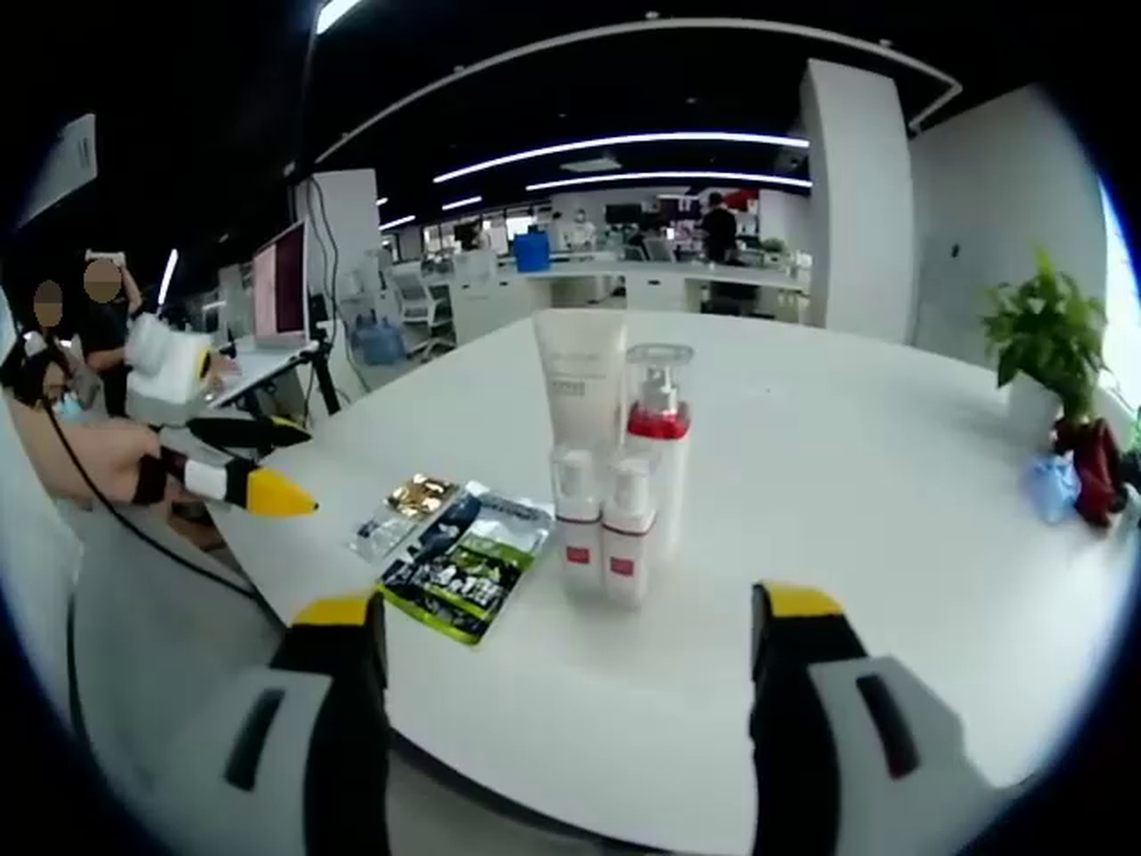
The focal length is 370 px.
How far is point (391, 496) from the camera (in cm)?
37.7
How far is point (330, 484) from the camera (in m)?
0.405
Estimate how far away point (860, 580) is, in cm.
21.4
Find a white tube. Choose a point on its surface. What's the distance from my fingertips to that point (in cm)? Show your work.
Where the fingertips would meet: pixel (598, 578), depth ≈ 12.8 cm
White tube: pixel (580, 339), depth ≈ 22.3 cm
Forward = object depth − fingertip depth = 22.3 − 12.8 = 9.5 cm
Right of the fingertips ≈ -0.4 cm
Down from the fingertips ≈ -10.7 cm
Distance = √(forward² + right² + down²) = √(9.5² + (-0.4)² + (-10.7)²) = 14.3 cm
